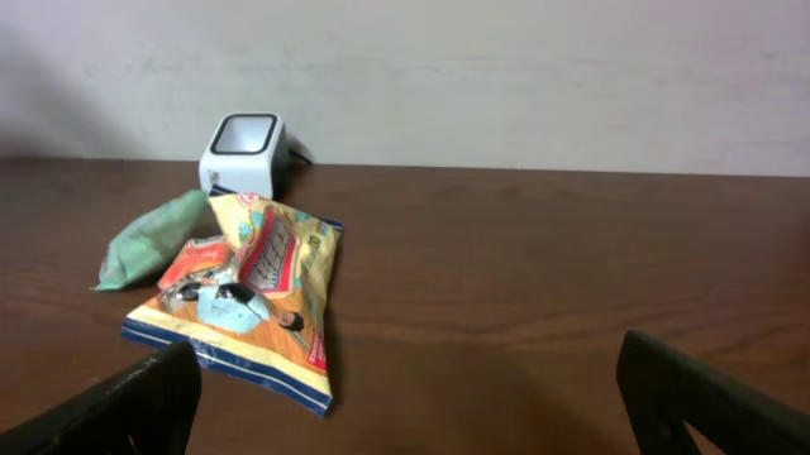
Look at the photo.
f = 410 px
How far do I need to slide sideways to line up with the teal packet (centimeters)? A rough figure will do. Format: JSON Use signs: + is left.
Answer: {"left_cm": 23}
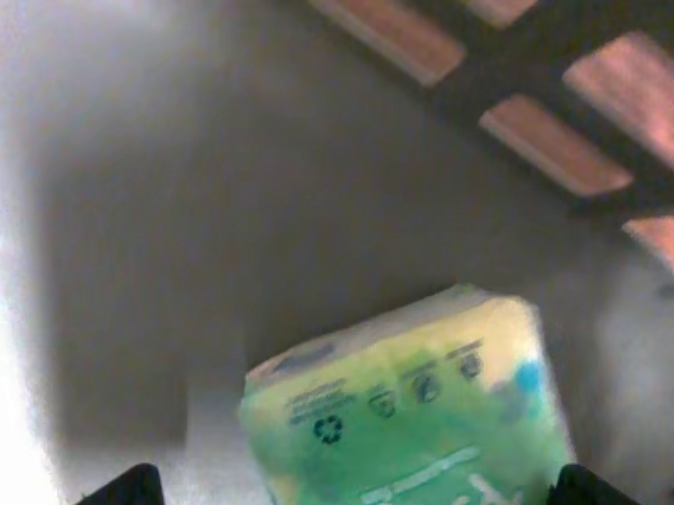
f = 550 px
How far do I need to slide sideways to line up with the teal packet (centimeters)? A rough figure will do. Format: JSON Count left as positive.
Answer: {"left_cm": -1}
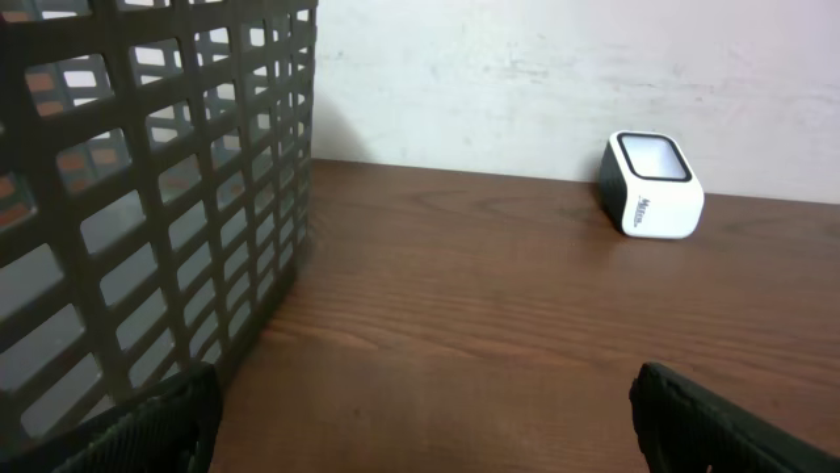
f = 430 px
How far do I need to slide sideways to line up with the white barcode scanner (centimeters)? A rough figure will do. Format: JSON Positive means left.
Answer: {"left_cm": -25}
